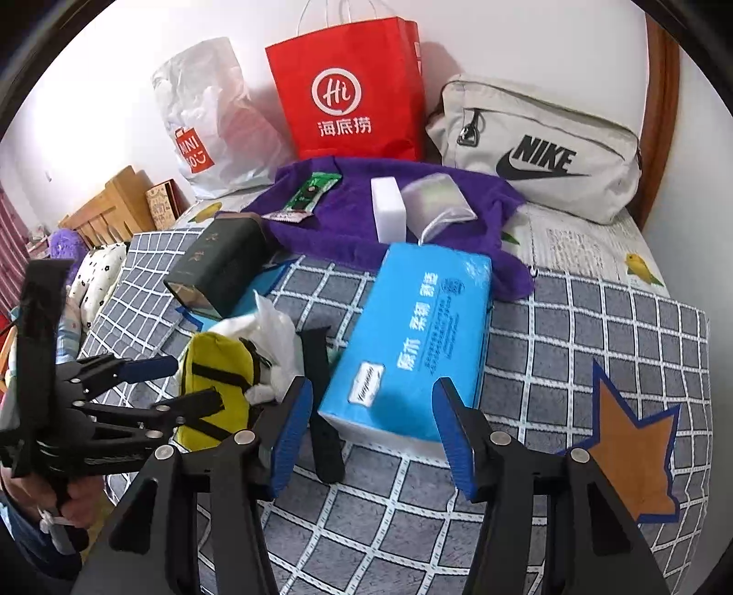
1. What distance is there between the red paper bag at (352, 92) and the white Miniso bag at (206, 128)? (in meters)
approximately 0.255 m
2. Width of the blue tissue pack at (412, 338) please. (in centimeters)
approximately 8.8 cm
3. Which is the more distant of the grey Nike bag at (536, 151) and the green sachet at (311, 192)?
the green sachet
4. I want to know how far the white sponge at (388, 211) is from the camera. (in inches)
approximately 10.9 in
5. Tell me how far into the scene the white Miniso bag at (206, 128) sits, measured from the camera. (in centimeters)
approximately 34.3 cm
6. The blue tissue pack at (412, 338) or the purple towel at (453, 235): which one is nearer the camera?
the blue tissue pack
